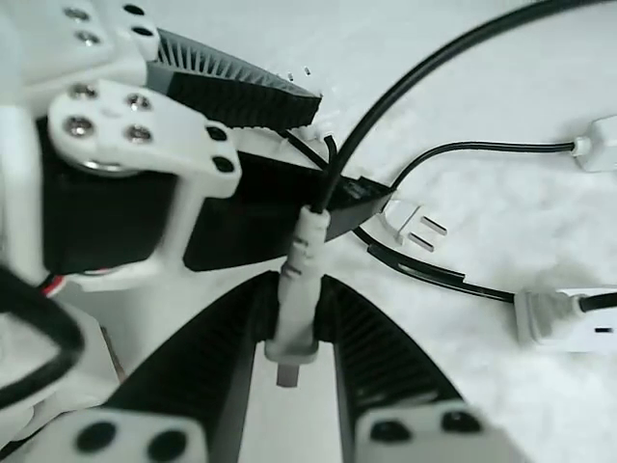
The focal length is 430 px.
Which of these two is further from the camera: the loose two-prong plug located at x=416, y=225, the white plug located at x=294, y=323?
It would be the loose two-prong plug.
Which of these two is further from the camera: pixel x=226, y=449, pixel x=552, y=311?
It would be pixel x=552, y=311.
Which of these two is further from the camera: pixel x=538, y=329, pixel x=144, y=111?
It would be pixel x=538, y=329.
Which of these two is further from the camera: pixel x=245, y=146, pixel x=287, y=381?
It would be pixel x=245, y=146.
